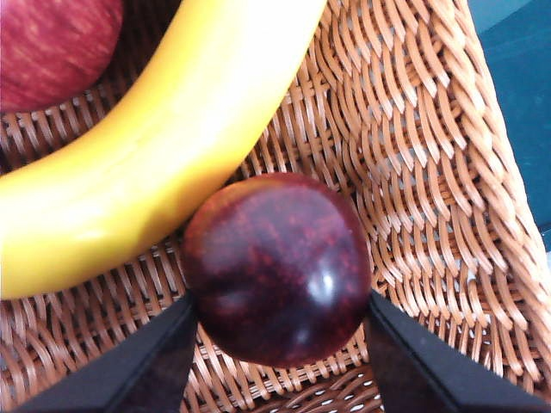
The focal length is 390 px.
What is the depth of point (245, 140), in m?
0.123
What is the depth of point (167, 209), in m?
0.119
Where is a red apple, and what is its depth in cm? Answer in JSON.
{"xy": [52, 44], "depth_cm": 10.5}
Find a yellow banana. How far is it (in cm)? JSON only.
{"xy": [156, 164], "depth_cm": 11.4}
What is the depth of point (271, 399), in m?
0.162
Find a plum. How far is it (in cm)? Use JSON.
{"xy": [275, 268], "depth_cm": 10.0}
